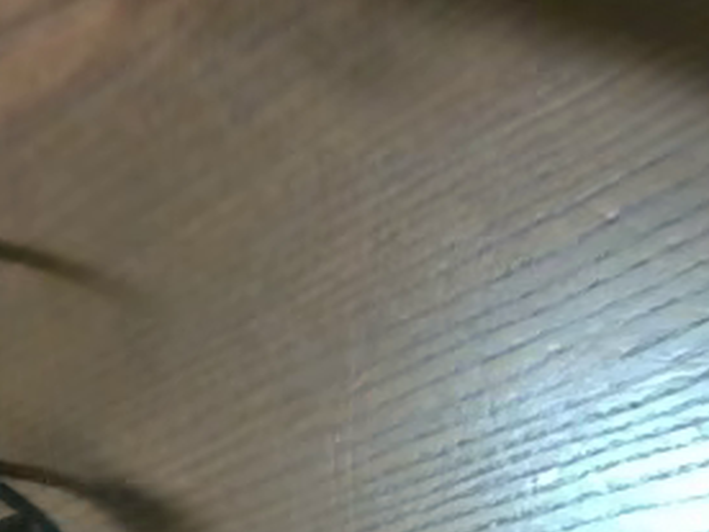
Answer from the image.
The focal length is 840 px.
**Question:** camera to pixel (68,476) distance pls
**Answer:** 9.1 inches from the camera.

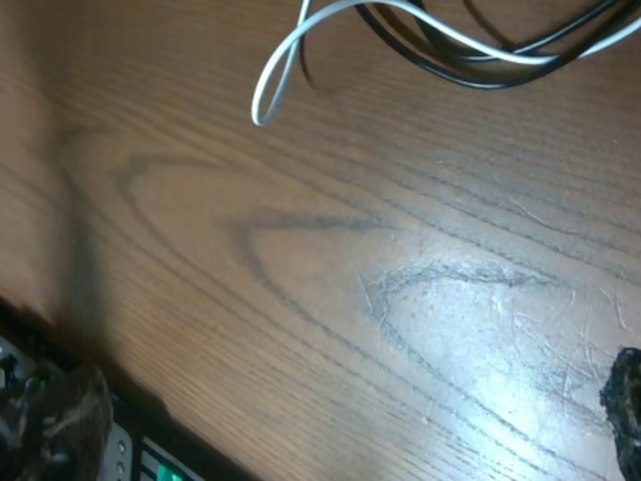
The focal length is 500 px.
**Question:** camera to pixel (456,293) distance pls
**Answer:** 9.3 inches from the camera.

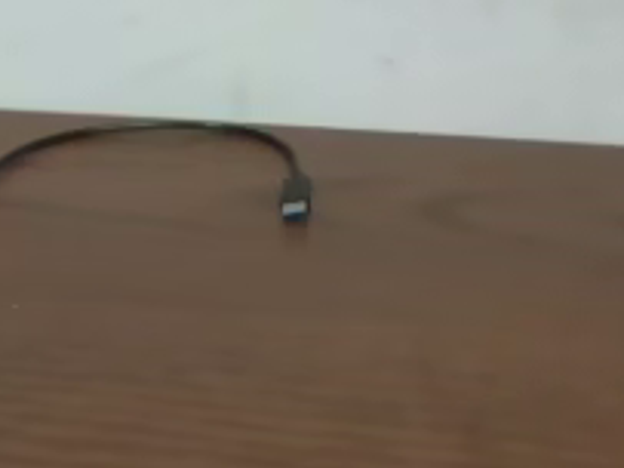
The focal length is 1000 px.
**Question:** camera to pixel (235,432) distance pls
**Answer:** 14.5 inches from the camera.

